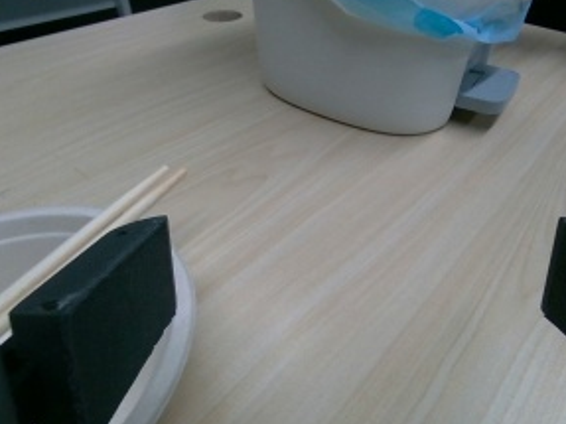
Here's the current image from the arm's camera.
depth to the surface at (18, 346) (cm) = 6.5
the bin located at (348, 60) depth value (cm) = 29.3
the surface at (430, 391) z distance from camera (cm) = 17.0
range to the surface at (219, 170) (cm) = 29.0
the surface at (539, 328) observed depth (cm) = 18.9
